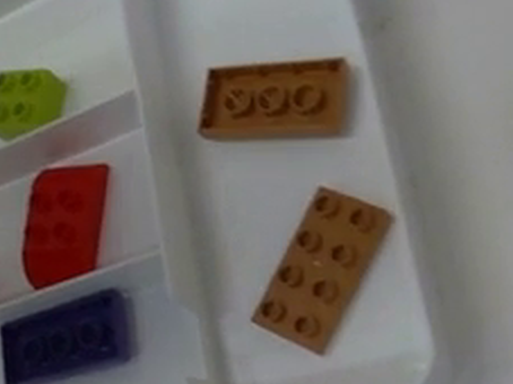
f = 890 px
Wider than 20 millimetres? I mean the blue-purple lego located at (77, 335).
Yes
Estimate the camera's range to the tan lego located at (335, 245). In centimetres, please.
35.3 centimetres
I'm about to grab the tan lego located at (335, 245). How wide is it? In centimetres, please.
3.3 centimetres
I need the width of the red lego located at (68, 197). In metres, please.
0.034 metres
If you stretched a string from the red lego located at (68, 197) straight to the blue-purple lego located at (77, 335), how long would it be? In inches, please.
2.6 inches
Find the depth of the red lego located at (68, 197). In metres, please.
0.415 metres
